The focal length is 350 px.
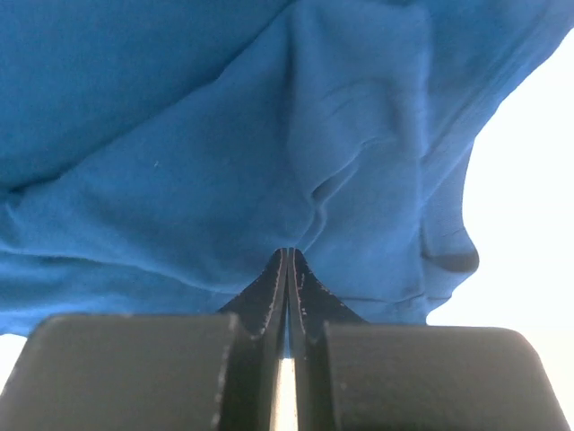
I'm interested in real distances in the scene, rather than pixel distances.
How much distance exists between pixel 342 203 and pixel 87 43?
0.12 meters

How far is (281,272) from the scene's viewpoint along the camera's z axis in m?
0.11

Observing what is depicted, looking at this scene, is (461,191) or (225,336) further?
(461,191)

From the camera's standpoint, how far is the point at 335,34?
12.2 cm

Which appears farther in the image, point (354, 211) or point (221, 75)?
point (354, 211)

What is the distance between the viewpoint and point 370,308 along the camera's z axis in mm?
184

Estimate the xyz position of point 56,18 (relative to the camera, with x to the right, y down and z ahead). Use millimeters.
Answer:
(-81, -70, 121)

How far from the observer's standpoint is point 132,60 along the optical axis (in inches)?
5.11

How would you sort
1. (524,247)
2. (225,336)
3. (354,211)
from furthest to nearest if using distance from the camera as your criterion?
1. (524,247)
2. (354,211)
3. (225,336)

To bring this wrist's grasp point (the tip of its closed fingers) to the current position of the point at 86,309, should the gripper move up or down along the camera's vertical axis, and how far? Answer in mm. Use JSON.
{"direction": "down", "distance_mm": 24}

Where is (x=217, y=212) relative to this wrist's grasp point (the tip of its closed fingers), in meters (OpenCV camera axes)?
(-0.028, -0.021, -0.002)

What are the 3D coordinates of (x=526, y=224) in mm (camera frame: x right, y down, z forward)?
(137, 3, 199)

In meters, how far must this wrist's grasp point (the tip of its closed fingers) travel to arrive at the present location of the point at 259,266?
0.01

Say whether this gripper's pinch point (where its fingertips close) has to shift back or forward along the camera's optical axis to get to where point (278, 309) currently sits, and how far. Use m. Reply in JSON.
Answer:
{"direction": "back", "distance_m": 0.063}

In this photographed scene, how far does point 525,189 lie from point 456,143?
3.16 inches

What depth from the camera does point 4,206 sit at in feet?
0.44

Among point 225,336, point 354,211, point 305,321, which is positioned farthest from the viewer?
point 354,211

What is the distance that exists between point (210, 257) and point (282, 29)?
0.10 metres

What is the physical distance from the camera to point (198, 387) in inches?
1.18

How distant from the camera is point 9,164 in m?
0.14

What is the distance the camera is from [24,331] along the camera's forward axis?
180 millimetres

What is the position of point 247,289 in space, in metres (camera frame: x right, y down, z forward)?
(-0.011, 0.019, 0.099)

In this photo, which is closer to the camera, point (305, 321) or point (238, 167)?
point (305, 321)

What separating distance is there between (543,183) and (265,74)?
6.41 inches

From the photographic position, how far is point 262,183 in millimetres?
145

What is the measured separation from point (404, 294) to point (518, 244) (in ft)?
0.27

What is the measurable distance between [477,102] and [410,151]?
0.094ft
